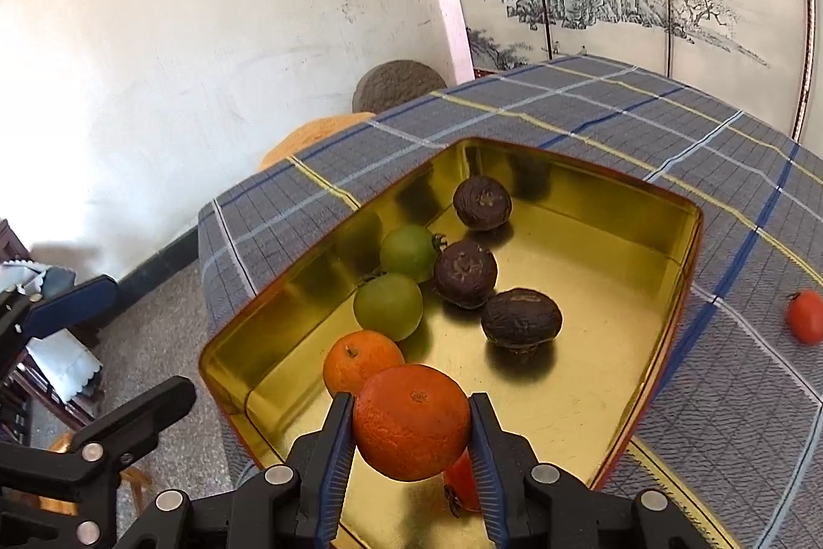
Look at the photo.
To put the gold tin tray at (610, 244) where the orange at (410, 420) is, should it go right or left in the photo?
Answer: left
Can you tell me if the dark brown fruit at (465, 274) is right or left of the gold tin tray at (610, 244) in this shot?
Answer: left
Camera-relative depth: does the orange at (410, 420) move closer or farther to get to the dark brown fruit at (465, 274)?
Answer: farther
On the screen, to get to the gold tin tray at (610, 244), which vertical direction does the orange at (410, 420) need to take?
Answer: up
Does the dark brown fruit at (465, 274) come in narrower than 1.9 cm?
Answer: nope
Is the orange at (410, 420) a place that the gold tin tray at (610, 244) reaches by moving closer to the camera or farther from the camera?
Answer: closer
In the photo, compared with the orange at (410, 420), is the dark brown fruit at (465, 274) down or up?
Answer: up
